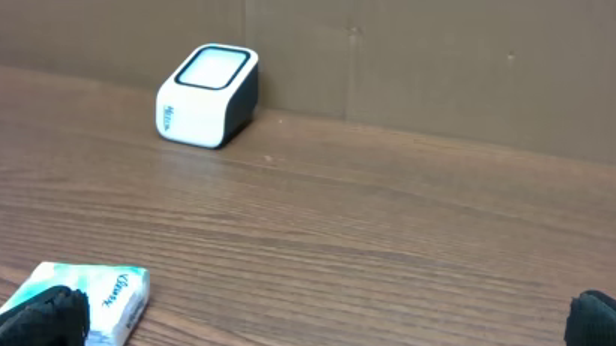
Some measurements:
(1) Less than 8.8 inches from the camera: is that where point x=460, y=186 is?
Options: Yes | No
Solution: No
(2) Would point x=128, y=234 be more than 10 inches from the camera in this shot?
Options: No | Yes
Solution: Yes
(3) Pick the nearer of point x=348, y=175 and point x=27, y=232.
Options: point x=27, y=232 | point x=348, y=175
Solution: point x=27, y=232
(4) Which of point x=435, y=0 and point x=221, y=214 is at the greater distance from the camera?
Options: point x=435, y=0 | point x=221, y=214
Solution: point x=435, y=0
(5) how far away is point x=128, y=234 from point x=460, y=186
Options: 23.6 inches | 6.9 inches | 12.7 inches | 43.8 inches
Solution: 12.7 inches
